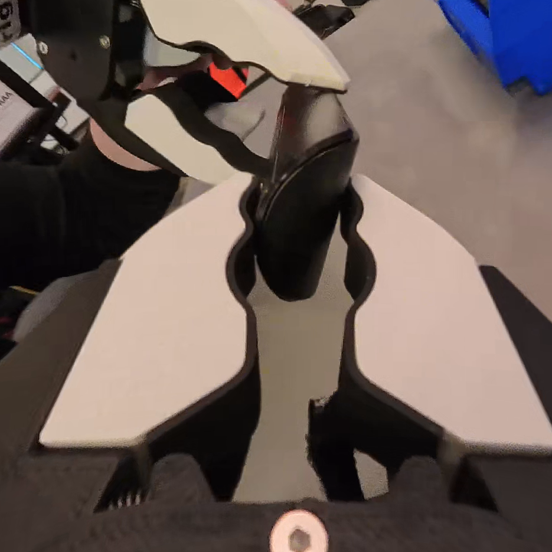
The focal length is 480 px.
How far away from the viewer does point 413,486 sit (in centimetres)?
6.1

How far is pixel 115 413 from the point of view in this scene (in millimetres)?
70

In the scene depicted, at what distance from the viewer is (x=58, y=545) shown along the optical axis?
0.06 meters

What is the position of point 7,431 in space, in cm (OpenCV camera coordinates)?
(-3.5, 2.0, 6.9)

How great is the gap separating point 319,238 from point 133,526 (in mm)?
72

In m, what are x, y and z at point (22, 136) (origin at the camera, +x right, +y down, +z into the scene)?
(-0.397, -0.229, 0.749)

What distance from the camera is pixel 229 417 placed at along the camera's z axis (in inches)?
2.94

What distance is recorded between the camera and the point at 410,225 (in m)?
0.10

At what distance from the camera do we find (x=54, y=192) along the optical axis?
0.48 metres

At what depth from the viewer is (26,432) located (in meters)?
0.07

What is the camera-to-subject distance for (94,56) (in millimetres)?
204

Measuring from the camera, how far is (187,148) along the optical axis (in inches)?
8.23

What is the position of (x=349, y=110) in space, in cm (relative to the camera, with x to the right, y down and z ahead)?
(7.7, -17.5, 46.7)
